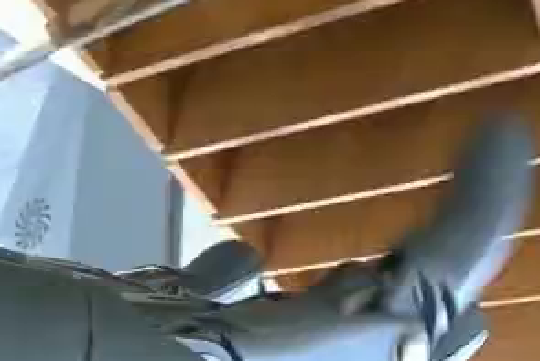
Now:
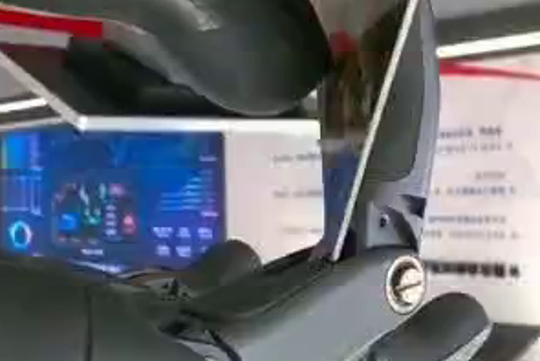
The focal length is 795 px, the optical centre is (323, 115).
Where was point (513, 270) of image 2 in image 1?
out of view
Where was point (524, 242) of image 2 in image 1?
out of view
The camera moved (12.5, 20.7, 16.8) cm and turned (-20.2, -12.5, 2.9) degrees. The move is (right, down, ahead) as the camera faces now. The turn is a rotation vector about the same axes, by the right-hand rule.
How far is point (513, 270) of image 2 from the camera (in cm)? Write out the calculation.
Match in image 1: out of view, so can't triangulate
Depth ≈ 437.2 cm
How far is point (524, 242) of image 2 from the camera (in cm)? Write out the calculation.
Match in image 1: out of view, so can't triangulate
Depth ≈ 435.6 cm
